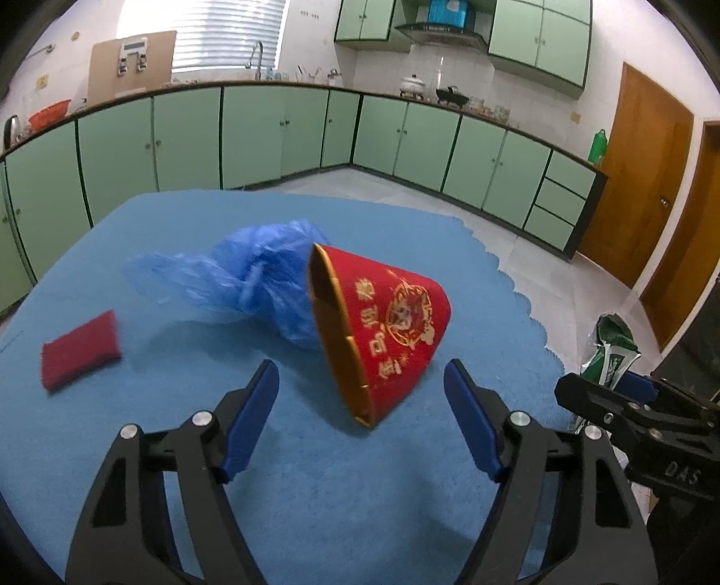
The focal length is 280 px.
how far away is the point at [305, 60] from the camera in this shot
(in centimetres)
181.8 cm

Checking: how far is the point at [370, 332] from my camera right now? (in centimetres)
13.3 cm

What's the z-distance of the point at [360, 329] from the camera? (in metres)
0.127 m

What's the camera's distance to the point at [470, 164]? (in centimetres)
182.9 cm

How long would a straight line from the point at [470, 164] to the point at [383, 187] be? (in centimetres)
72.5 cm

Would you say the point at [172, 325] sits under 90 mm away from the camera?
no

